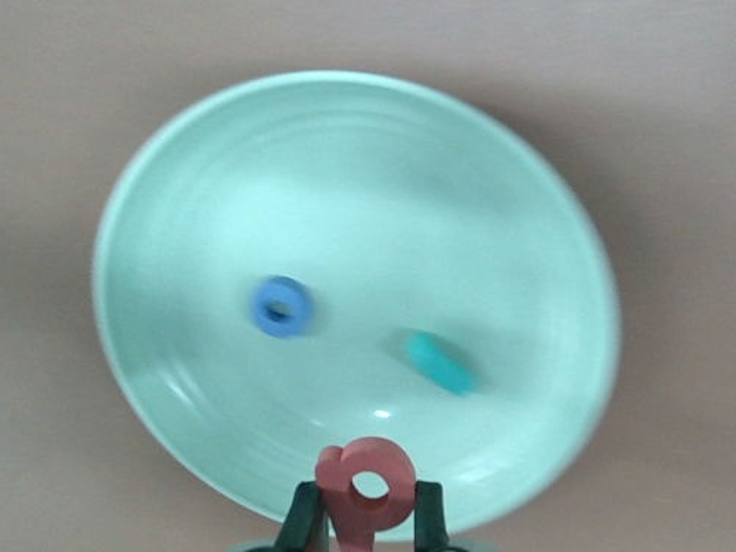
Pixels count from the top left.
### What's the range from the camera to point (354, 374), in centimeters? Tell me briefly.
Roughly 24.7 cm from the viewpoint.

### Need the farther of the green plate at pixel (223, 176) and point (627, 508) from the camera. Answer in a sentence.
I think point (627, 508).

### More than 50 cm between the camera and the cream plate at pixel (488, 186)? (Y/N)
I can't spot any cream plate.

